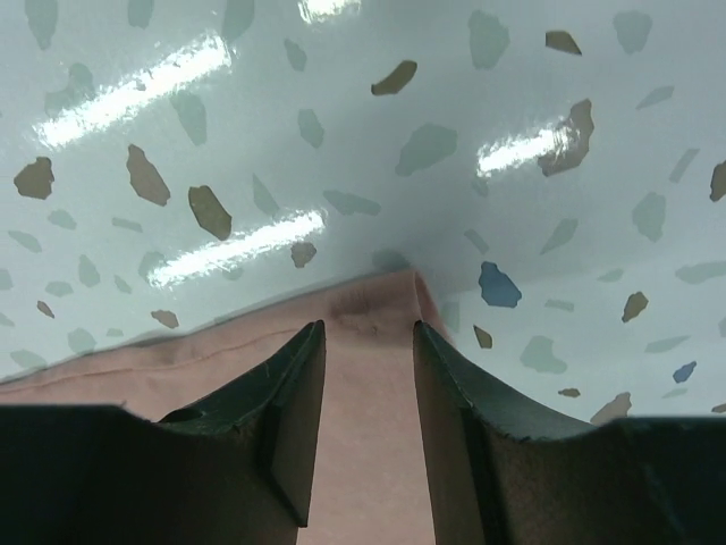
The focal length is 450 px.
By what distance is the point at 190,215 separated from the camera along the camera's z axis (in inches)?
6.02

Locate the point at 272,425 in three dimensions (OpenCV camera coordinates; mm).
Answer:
(-16, 24, 73)

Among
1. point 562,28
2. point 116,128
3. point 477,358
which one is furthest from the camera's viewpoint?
point 477,358

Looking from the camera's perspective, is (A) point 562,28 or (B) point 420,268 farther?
(B) point 420,268

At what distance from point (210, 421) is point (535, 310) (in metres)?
0.13

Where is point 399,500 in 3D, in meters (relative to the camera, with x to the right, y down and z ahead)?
(0.014, 0.114, 0.230)

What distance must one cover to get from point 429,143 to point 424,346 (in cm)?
6.0

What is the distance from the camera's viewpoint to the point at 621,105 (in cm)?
12.4

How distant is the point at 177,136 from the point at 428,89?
79 mm

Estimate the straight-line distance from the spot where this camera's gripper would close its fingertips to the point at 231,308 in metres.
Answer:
0.06

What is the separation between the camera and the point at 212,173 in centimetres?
14.4

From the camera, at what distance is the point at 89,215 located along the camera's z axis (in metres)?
0.16

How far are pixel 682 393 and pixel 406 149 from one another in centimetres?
14.9

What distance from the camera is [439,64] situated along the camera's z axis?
122 millimetres

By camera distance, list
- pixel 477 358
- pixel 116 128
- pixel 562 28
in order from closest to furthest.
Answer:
pixel 562 28
pixel 116 128
pixel 477 358

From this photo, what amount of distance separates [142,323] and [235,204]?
71 millimetres

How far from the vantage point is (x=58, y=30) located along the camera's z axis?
12.5 cm

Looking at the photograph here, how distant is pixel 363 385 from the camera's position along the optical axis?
18.7 cm

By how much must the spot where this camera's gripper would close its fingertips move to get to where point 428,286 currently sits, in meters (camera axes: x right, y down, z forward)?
(0.022, -0.015, 0.011)

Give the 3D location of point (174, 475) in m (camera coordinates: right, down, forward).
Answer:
(-0.020, 0.020, 0.045)

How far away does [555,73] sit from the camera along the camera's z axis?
0.12 m

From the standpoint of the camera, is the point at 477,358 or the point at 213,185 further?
the point at 477,358

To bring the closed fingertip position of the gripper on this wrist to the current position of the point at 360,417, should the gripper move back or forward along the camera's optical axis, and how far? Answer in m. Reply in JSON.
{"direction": "forward", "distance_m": 0.050}

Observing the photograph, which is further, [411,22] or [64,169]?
[64,169]

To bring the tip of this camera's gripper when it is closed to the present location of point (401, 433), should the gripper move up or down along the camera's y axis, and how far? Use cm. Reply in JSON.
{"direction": "down", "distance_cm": 5.2}

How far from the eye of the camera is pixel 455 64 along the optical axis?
0.12 metres

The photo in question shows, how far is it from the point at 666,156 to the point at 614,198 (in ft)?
0.06
